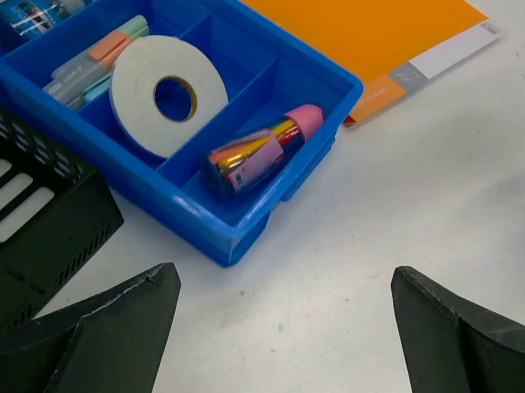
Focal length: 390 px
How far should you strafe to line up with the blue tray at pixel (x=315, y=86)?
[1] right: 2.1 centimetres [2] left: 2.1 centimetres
1
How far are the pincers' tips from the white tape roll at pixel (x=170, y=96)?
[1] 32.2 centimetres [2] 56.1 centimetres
1
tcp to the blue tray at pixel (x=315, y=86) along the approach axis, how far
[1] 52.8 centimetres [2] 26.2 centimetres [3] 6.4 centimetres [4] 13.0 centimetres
2
